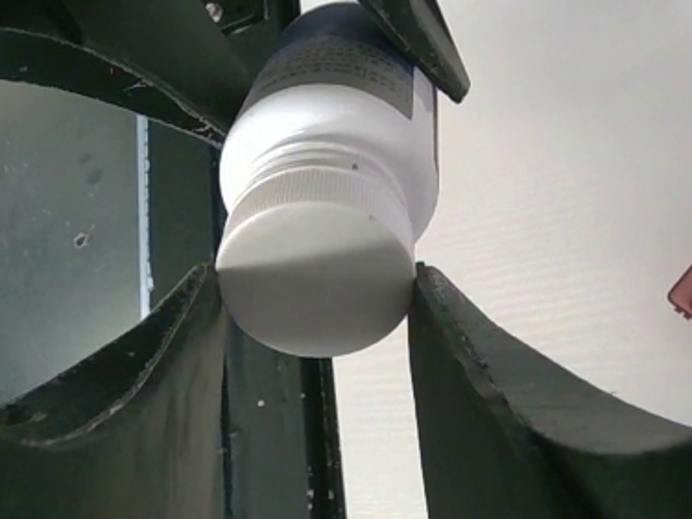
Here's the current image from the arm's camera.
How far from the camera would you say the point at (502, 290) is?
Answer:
approx. 398 millimeters
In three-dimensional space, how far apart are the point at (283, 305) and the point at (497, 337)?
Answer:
approx. 52 millimeters
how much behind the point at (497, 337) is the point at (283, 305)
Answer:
approx. 40 millimeters
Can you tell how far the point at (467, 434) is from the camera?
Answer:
approx. 82 millimeters
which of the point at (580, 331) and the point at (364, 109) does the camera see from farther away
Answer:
the point at (580, 331)
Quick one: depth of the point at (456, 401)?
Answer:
approx. 89 millimeters
